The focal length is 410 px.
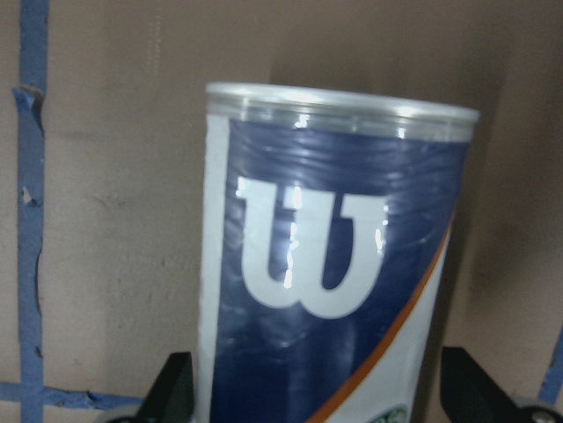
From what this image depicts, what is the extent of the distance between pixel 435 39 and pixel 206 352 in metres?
0.14

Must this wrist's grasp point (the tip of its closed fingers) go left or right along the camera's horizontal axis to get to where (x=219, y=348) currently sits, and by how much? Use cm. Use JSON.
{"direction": "left", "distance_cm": 3.3}

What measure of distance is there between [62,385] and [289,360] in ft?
0.40

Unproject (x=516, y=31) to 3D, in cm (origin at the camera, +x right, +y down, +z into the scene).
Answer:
(8.7, -6.7, 15.3)

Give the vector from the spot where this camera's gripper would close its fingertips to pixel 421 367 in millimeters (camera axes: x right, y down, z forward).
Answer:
(51, 13, 27)

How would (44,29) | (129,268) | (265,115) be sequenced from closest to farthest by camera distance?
(265,115) → (44,29) → (129,268)

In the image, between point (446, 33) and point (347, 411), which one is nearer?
point (347, 411)

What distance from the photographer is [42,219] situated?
164 millimetres

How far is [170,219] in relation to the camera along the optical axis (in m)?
0.17

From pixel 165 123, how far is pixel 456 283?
5.48 inches

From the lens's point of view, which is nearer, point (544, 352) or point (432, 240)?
point (432, 240)

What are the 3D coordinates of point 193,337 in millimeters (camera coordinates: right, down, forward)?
(-41, 57, 180)

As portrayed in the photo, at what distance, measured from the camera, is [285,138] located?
11.3 cm

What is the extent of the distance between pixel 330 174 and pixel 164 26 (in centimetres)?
8.8

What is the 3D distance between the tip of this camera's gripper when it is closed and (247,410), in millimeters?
38

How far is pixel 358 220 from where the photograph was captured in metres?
0.12

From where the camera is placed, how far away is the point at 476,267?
6.94 inches

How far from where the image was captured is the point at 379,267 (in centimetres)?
12.3

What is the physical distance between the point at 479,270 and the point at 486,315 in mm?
22

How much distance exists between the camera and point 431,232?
12.9cm

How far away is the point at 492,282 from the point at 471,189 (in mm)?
44

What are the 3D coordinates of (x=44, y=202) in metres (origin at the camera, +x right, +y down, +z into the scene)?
(-0.097, -0.003, 0.163)

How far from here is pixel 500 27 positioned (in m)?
0.15

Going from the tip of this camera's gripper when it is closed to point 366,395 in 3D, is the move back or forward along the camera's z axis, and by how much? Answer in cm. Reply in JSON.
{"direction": "back", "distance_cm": 2.6}

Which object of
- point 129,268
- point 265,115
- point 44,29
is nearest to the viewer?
point 265,115

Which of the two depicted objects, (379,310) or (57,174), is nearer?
(379,310)

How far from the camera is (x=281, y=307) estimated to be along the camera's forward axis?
0.401ft
